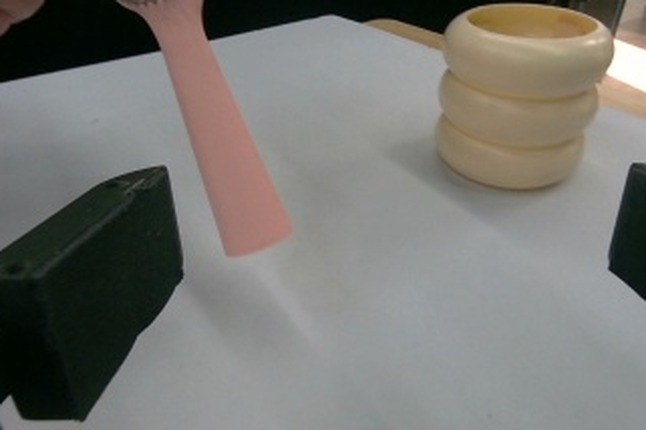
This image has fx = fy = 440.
<question>Is the cream holder at 528,53 too wide for the jaws at an opening of 0.053m? (yes/no)</question>
<answer>Yes.</answer>
<question>To be centred horizontally in the shot, must the cream holder at 528,53 move to the right or to the left?</question>
<answer>Left.</answer>
